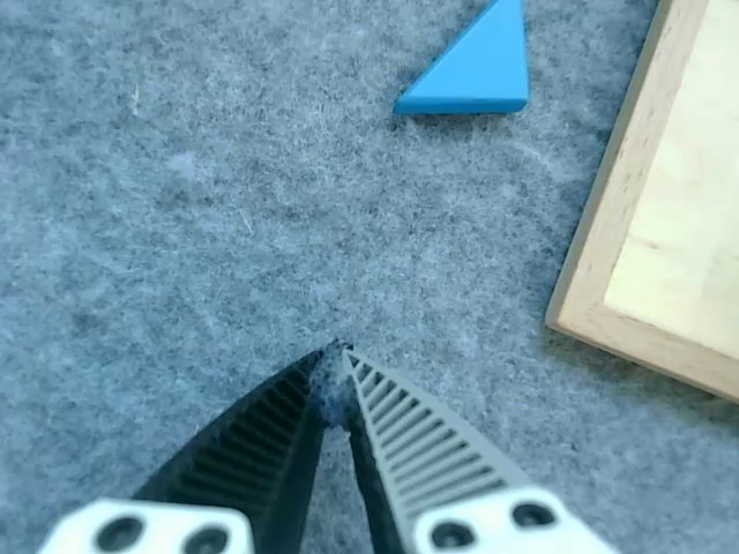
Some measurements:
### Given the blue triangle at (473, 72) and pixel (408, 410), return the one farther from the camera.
The blue triangle at (473, 72)

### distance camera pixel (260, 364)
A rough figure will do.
Approximately 13 centimetres

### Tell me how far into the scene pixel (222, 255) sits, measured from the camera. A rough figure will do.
Approximately 13 centimetres

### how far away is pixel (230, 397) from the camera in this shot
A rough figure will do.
Approximately 13 centimetres

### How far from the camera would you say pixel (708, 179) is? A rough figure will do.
Approximately 14 centimetres

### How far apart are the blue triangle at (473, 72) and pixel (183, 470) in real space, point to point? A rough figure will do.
Approximately 11 centimetres

